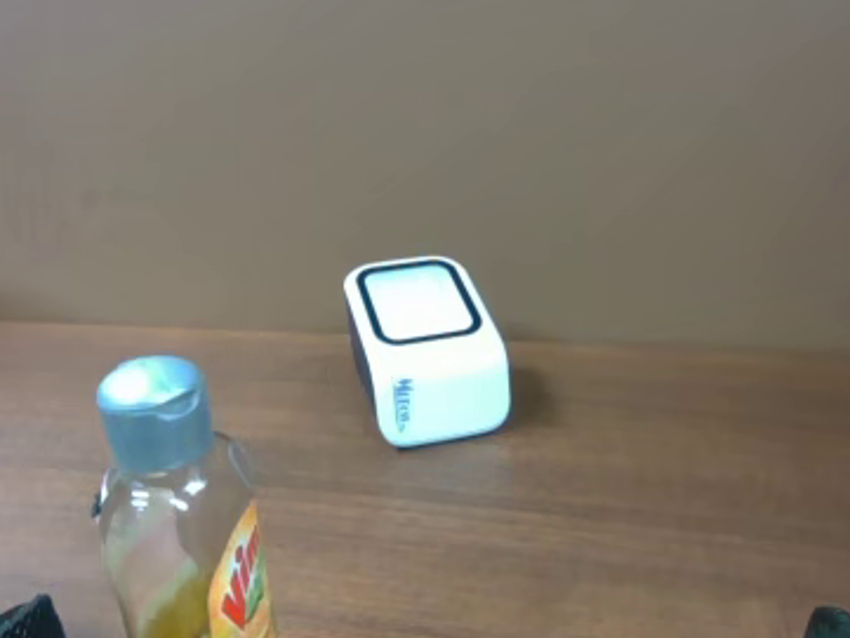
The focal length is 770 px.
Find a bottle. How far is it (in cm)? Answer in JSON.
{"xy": [180, 519], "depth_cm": 22.6}
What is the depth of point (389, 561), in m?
0.396
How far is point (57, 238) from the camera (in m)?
0.688
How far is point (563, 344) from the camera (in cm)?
62.3
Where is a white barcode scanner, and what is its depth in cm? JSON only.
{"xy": [425, 337], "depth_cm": 49.5}
